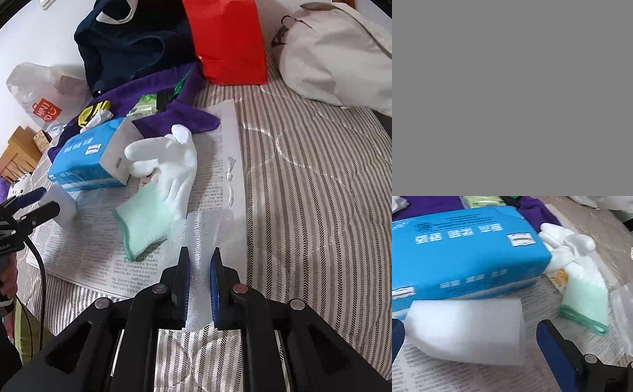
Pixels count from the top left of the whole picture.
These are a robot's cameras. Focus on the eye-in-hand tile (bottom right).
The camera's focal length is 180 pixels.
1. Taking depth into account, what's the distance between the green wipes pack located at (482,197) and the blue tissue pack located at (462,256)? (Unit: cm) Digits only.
15.4
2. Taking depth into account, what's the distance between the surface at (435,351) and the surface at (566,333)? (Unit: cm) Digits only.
13.5
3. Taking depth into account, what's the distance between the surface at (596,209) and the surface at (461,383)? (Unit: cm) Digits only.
47.6
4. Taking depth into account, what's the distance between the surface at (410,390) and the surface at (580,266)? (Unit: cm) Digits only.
23.5
